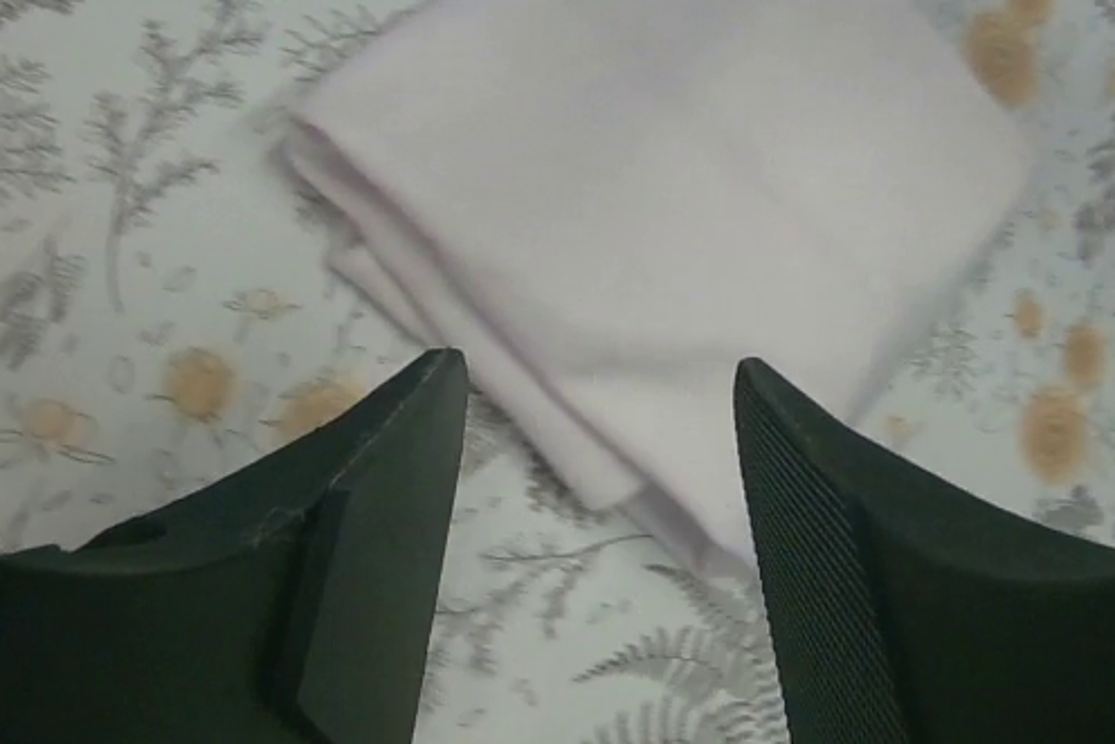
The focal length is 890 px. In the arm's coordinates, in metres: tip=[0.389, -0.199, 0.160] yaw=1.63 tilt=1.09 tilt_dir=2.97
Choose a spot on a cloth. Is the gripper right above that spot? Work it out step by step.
Cloth: at (675, 144)
Where the gripper would land: (409, 388)
Offset right in the image ≈ 0.092 m
Offset up in the image ≈ 0.090 m
Image right, in the arm's axes = (cos(yaw), sin(yaw)) = (cos(1.63), sin(1.63)) = (-0.059, 0.998)
Image up, in the arm's axes = (-sin(yaw), cos(yaw)) = (-0.998, -0.059)
Move = offset right × image right + offset up × image up = 0.092 × (-0.059, 0.998) + 0.090 × (-0.998, -0.059) = (-0.095, 0.087) m
New position = tip + move = (0.389, -0.199) + (-0.095, 0.087) = (0.294, -0.112) m
Length of the move = √((-0.095)² + 0.087²) = 0.129 m
Lined up (within 0.02 m)? 0.129 ≥ 0.02, so no
